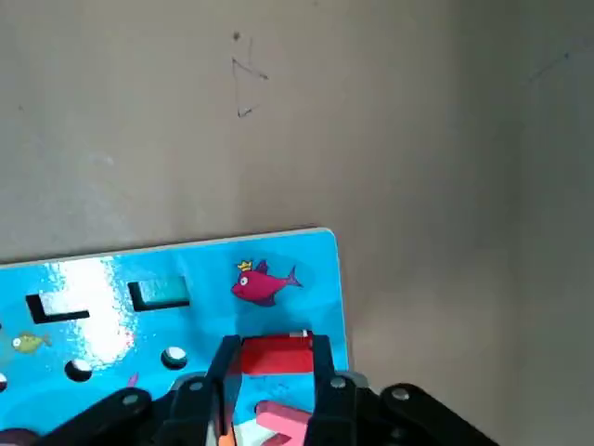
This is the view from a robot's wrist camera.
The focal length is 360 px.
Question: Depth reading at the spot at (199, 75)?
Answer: Around 143 millimeters.

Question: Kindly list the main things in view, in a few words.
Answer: Blue board, black gripper, red and pink pieces, marked beige surface

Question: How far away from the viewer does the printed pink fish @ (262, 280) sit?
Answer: 163 millimeters.

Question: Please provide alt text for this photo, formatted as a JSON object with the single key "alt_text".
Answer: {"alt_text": "A black gripper reaches over a blue board with cut-out holes and printed sea creatures, resting on a plain, lightly marked surface."}

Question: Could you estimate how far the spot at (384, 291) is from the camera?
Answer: Its depth is about 170 millimeters.

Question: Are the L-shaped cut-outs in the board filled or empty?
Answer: The L-shaped cut-outs are empty.

